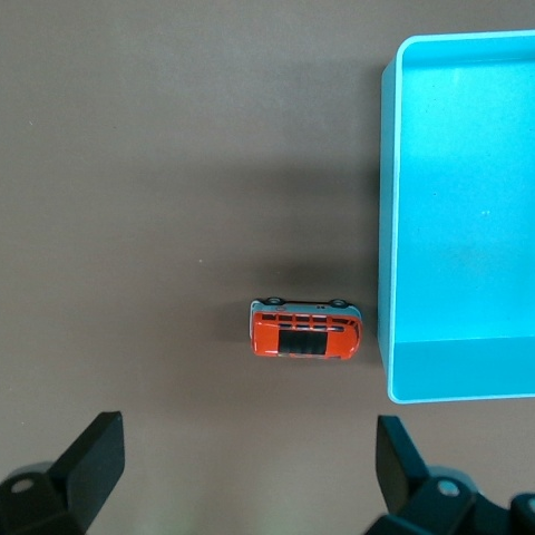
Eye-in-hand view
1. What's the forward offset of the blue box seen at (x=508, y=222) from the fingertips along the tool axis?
It's 304 mm.
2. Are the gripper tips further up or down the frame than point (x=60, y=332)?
The gripper tips are further down in the frame.
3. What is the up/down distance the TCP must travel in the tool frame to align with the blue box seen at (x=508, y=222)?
You need 75 mm up.
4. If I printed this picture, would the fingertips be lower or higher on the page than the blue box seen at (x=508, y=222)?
In the picture, the fingertips appear lower than the blue box seen at (x=508, y=222).
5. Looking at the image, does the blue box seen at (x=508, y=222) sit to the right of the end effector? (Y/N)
Y
